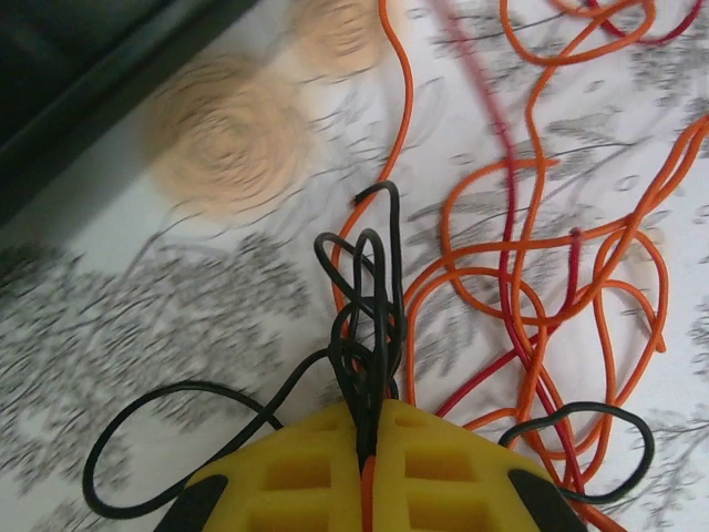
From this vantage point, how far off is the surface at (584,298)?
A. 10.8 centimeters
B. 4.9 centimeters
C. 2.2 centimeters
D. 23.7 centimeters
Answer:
A. 10.8 centimeters
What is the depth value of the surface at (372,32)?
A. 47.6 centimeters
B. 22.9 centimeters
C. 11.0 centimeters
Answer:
C. 11.0 centimeters
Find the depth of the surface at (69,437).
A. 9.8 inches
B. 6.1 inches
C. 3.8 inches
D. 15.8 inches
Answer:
C. 3.8 inches
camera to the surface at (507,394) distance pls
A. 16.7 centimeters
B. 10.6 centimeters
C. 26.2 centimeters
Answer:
B. 10.6 centimeters
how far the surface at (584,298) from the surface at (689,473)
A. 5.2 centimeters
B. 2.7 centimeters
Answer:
A. 5.2 centimeters
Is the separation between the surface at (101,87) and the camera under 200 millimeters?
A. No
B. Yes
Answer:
B. Yes
